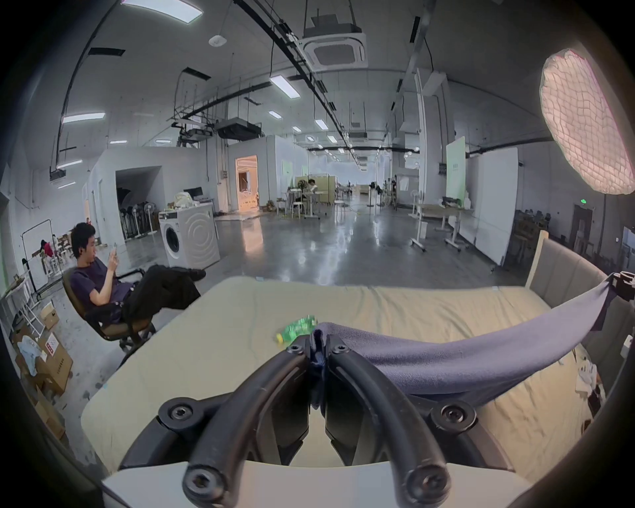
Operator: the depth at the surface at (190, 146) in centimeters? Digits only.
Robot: 539
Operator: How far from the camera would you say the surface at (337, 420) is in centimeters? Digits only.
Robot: 7
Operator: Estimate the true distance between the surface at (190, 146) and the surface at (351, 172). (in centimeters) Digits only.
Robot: 635
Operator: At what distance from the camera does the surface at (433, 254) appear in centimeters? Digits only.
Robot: 259
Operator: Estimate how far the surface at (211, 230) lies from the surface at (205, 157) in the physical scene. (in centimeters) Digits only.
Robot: 569
